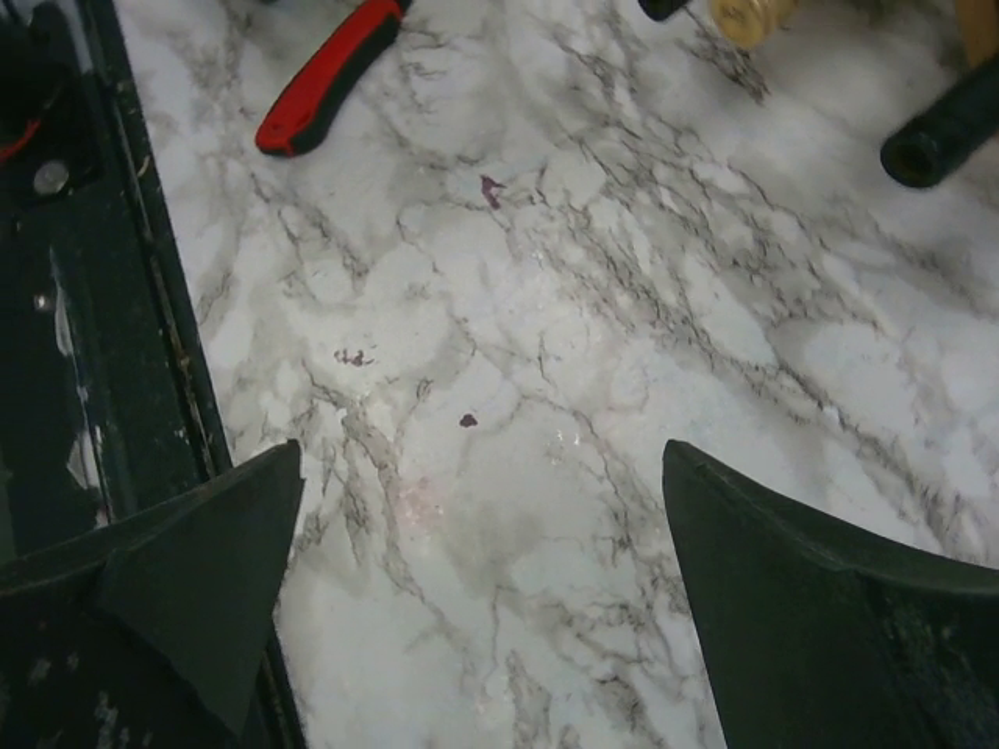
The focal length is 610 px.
From the tips of the fingers, how far is it to the red box cutter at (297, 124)?
A: 340 mm B: 637 mm
A

From the camera, how far is the gold-capped bottle?
A: 460 mm B: 232 mm
B

Is the gold-capped bottle on the left or right of the gripper as seen in the photo?
A: right B: left
A

